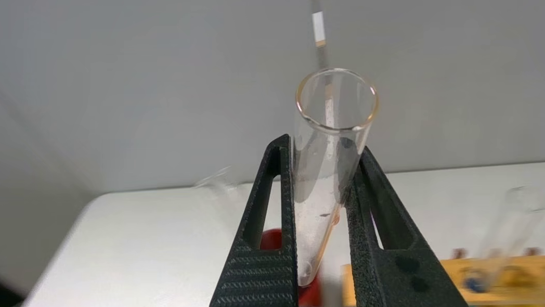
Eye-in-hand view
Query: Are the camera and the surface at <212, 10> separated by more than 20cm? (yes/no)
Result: Yes
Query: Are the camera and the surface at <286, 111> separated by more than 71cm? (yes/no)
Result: No
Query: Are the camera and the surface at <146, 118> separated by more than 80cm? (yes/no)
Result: No
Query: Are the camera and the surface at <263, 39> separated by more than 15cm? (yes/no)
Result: Yes
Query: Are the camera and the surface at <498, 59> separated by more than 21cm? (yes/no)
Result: Yes
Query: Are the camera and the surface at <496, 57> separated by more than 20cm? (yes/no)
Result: Yes
